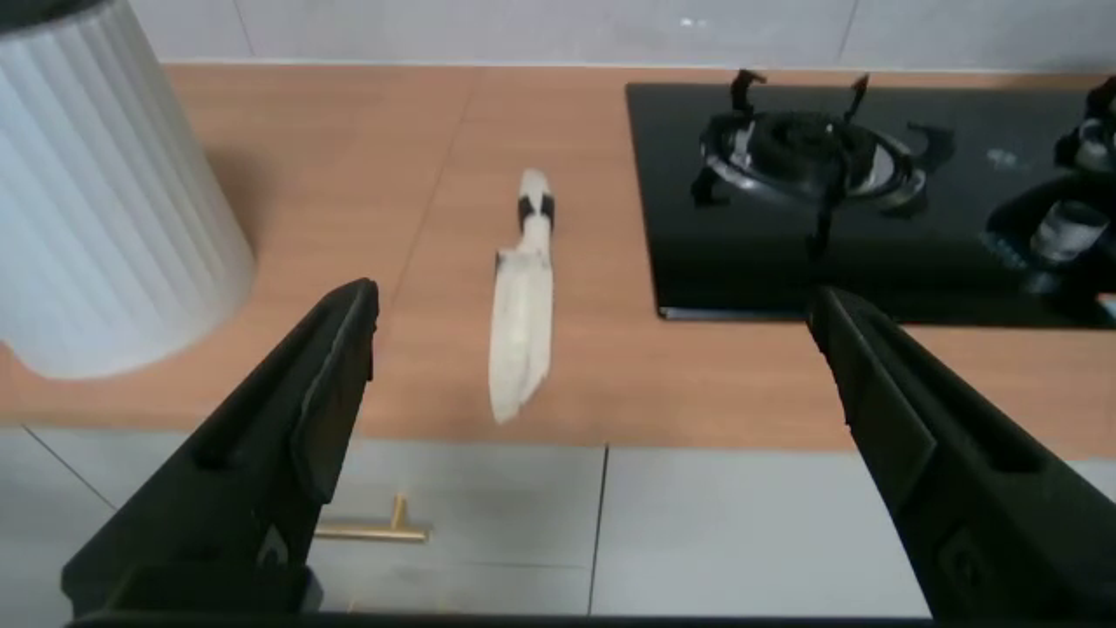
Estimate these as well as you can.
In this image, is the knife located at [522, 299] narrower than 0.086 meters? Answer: yep
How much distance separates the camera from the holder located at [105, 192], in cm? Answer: 31.0 centimeters
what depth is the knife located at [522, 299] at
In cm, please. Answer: 37.1 centimeters
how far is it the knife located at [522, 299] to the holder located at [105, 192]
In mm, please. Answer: 239 millimeters
